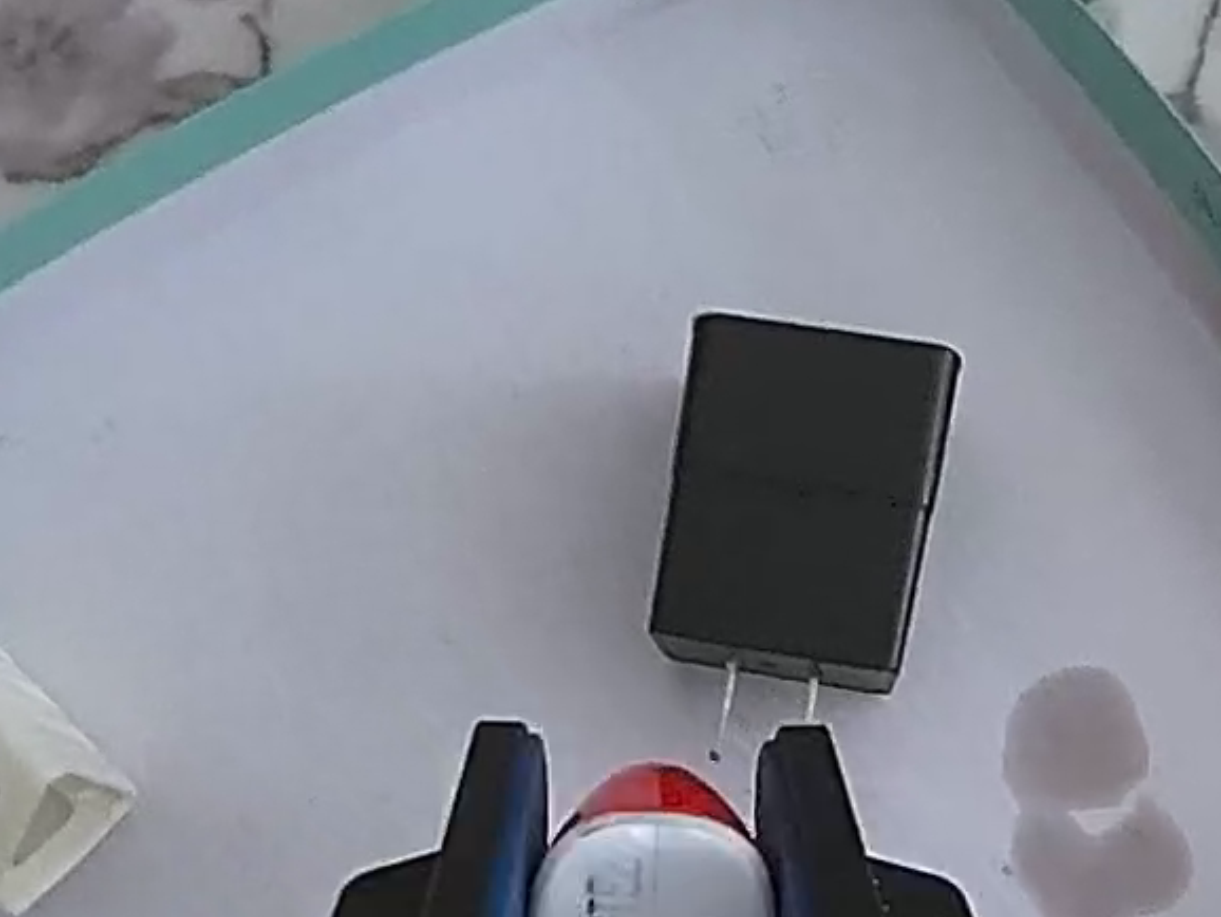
If a curtain were drawn across the photo starting from the left edge, would the tray at <288, 432> be hidden before the centre is? Format: JSON
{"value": "yes"}

Imagine wiping the image blank with a sideways stroke beginning at the right border. Does the black adapter at <803, 480> vanish ahead of the centre point? Format: JSON
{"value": "yes"}

If the hand sits mid-frame, which side of it, right or left, has more room to spare because of the black adapter at <803, 480>? Format: JSON
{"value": "left"}

